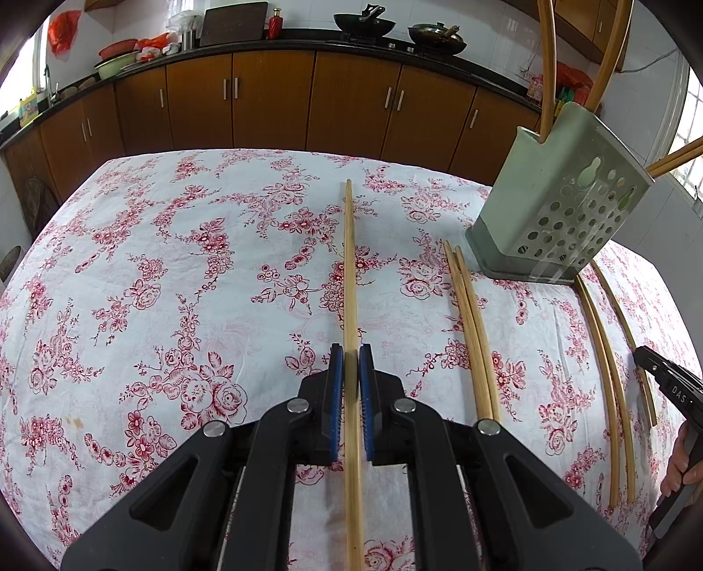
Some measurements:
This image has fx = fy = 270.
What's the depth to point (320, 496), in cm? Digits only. 8.7
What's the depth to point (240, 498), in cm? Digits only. 4.2
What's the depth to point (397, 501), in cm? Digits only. 8.9
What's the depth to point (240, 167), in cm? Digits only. 22.4
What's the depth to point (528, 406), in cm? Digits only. 12.4
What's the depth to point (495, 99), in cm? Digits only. 95.3
